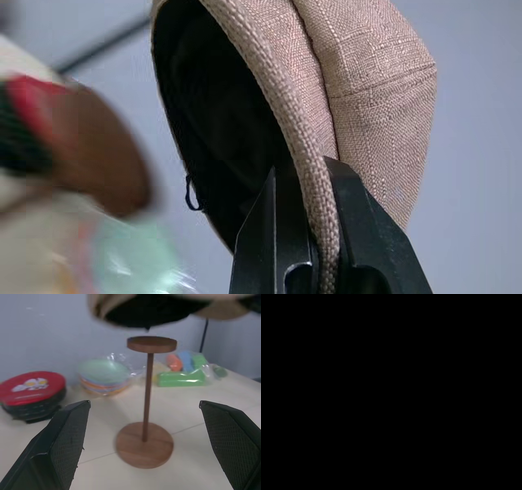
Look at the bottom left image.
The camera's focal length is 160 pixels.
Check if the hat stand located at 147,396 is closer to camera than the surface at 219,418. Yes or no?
No
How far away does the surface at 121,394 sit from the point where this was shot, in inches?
23.1
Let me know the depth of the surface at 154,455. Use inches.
13.9
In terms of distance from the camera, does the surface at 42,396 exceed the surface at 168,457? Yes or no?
Yes
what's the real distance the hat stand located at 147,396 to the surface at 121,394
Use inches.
10.7
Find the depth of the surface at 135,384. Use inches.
25.2
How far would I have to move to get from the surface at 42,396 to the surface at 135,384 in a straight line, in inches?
13.1
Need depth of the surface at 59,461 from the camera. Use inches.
2.4
